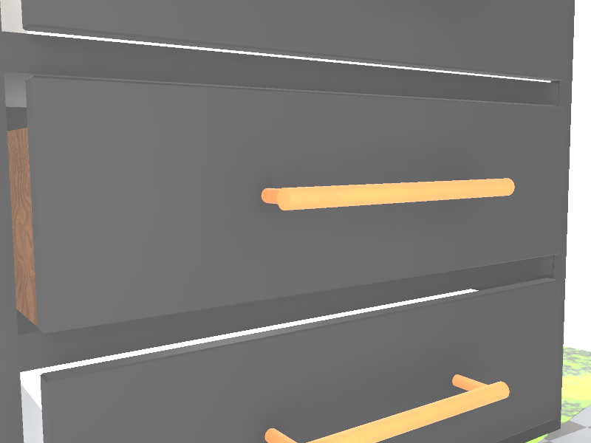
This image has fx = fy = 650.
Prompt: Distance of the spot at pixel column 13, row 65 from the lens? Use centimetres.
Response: 27.8 cm

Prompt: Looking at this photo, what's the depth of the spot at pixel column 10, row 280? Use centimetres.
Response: 28.4 cm

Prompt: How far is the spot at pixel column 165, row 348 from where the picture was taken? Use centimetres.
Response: 54.0 cm

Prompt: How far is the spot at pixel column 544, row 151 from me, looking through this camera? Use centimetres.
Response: 47.6 cm

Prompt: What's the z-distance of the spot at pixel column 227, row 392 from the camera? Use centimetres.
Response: 33.8 cm

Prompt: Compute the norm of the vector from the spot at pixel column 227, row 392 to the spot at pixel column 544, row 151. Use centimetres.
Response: 29.4 cm

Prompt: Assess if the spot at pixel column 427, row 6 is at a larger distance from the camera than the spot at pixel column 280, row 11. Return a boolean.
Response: true

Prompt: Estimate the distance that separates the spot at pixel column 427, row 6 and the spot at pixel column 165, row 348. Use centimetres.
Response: 33.6 cm

